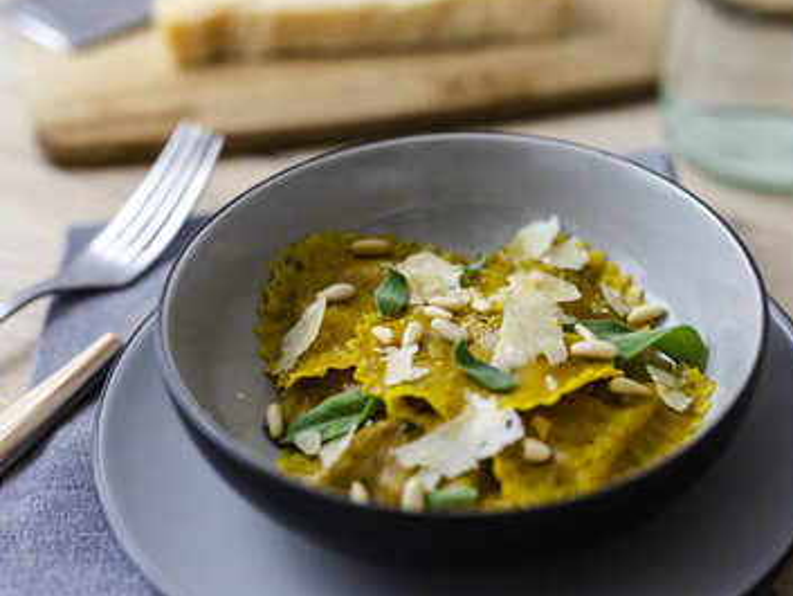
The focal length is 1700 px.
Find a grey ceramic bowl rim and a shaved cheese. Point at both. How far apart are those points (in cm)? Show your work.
Grey ceramic bowl rim: at (443, 518), depth: about 40.8 cm
Shaved cheese: at (461, 441), depth: about 44.6 cm
Offset in the image plane: about 1.6 cm
Depth offset = 44.6 - 40.8 = 3.8 cm
Total distance = sqrt(offset in the image plane^2 + depth offset^2) = sqrt(1.6^2 + 3.8^2) = 4.1 cm
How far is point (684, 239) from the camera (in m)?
0.521
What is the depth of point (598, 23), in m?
0.761
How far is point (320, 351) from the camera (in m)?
0.494
